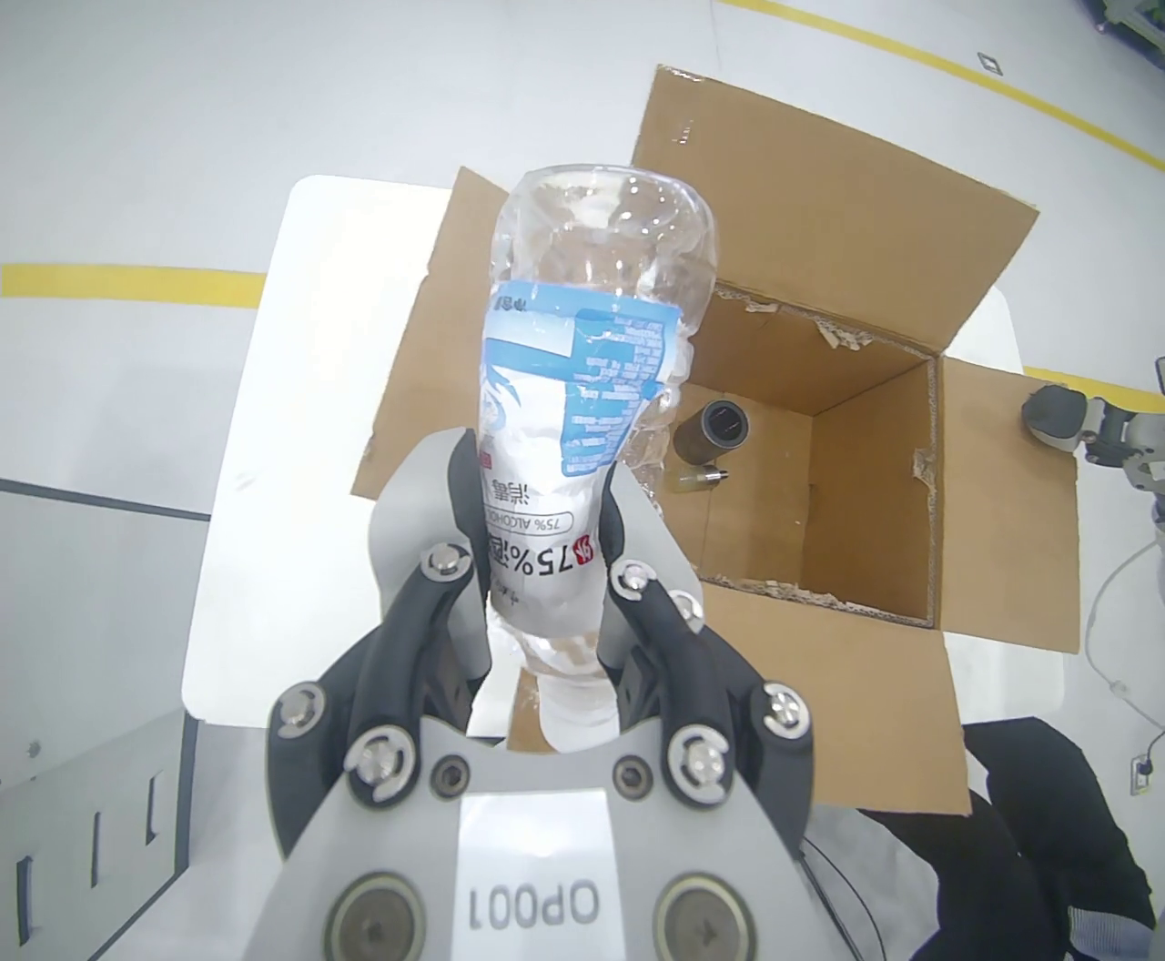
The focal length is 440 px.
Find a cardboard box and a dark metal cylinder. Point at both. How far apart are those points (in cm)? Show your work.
Cardboard box: pixel (892, 485), depth: about 37.4 cm
Dark metal cylinder: pixel (717, 429), depth: about 44.8 cm
Gap across the image: about 14.2 cm
Depth gap = 44.8 - 37.4 = 7.4 cm
Total distance = sqrt(gap across the image^2 + depth gap^2) = sqrt(14.2^2 + 7.4^2) = 16.0 cm
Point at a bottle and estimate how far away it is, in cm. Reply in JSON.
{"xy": [576, 399], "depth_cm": 9.3}
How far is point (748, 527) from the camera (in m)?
0.47
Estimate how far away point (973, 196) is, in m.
0.28
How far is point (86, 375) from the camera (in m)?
0.98
